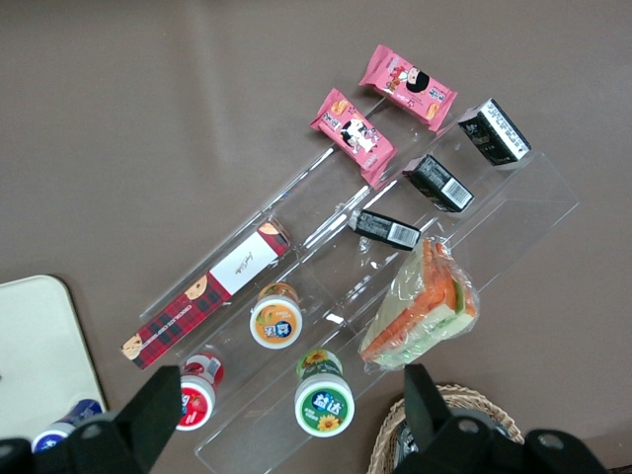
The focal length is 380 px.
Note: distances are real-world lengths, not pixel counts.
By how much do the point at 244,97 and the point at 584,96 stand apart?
0.504 metres

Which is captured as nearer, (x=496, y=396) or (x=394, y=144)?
(x=394, y=144)

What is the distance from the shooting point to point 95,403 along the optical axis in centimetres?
56.4

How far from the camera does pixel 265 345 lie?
15.94 inches

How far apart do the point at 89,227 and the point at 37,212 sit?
0.075 metres

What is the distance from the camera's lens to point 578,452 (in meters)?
0.085

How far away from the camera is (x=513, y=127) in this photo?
0.424m

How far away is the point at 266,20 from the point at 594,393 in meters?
0.772

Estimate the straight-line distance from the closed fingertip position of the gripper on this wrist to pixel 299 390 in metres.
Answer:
0.217

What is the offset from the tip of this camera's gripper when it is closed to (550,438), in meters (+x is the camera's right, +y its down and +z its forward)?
(0.064, -0.006, -0.066)

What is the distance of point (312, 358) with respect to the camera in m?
0.408

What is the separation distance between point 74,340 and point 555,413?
76.1 centimetres

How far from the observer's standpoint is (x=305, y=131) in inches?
21.61

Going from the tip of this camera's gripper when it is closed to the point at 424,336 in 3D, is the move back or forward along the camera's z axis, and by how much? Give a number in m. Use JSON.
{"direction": "forward", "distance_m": 0.199}

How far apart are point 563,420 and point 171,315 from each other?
24.95 inches

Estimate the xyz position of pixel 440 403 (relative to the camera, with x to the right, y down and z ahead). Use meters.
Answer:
(0.035, 0.048, 0.109)

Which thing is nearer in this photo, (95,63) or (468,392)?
(95,63)

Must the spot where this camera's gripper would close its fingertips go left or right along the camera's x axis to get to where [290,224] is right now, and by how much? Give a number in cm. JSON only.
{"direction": "left", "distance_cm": 3.4}

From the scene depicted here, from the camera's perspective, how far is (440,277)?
345 mm

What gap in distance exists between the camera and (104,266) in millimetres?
551

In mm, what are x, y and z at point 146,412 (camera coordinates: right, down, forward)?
(-51, 51, 111)

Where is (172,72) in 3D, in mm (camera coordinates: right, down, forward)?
(-208, -232, 530)

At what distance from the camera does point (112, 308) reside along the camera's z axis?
55.8 cm

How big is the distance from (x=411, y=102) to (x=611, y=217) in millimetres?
380
